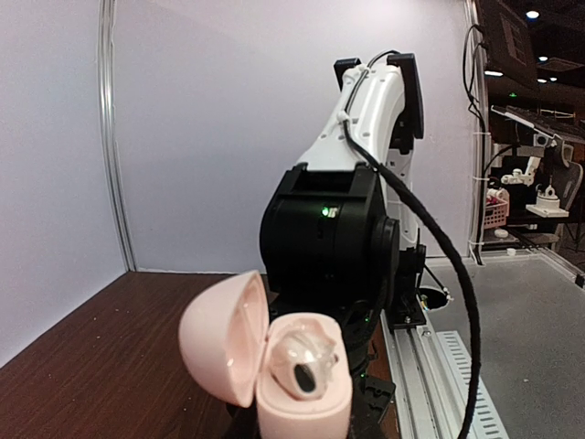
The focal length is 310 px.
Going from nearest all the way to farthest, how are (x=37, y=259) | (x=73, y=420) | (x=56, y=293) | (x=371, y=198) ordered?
(x=371, y=198) < (x=73, y=420) < (x=37, y=259) < (x=56, y=293)

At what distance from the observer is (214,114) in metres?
0.739

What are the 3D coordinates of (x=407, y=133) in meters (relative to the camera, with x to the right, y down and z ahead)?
(0.131, -0.117, 0.352)

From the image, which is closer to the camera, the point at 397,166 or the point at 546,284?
the point at 397,166

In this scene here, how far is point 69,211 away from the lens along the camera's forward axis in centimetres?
63.6

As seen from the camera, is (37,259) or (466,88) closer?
(466,88)

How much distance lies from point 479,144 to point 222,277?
28.94 inches

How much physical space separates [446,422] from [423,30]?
80.8cm

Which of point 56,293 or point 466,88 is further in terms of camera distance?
point 56,293

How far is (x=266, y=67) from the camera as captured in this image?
0.692 metres

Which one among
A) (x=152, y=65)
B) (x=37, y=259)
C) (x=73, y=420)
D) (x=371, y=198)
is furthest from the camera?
(x=152, y=65)

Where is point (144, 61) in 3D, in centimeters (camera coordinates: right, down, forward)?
(-44.5, -47.7, 71.3)

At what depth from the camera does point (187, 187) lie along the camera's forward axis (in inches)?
31.44

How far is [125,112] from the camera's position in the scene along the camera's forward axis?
75.9 cm

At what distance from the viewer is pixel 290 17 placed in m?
0.650

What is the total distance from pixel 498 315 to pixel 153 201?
35.57 inches

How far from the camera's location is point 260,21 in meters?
0.659

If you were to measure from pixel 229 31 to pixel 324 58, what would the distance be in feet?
0.852

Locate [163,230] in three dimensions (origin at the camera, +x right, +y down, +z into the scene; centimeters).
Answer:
(-40.3, 0.3, 84.2)

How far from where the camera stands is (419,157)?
707 millimetres

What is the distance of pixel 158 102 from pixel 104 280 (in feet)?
1.727

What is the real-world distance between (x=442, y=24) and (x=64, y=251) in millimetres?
1109

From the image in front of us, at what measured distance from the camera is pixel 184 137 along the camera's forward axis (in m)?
0.763
